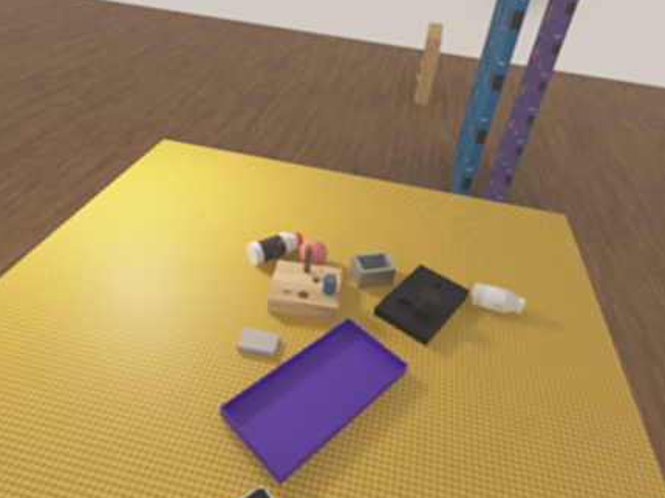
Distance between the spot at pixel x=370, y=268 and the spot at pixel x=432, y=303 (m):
0.175
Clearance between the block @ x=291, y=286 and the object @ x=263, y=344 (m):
0.058
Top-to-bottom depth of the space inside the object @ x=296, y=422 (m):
0.020
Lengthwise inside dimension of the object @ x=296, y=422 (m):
0.272
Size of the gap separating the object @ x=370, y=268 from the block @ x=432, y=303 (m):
0.018
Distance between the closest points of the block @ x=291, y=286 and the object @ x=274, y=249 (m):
0.028
